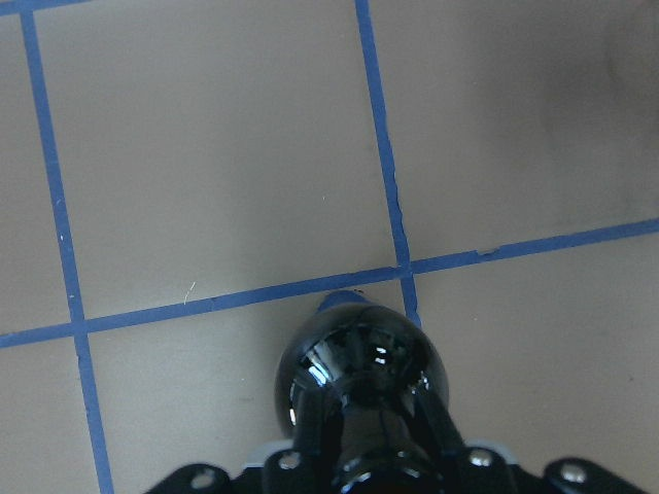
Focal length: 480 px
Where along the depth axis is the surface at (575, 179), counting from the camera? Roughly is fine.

14 inches.

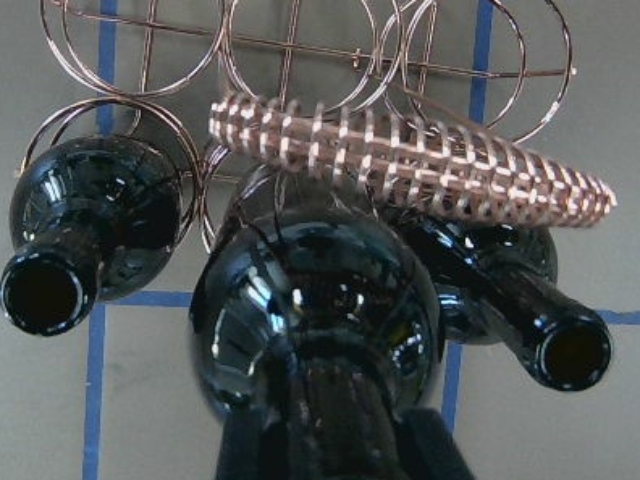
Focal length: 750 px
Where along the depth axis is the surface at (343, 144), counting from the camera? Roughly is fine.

6 inches.

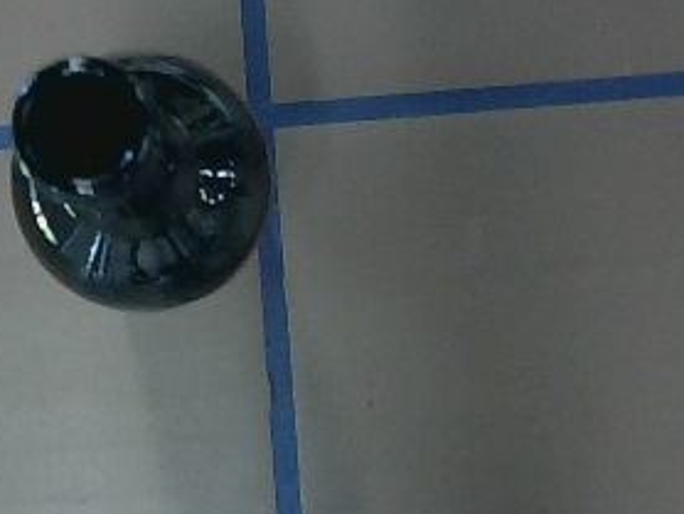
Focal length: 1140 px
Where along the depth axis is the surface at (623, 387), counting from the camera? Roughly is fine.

19 inches.

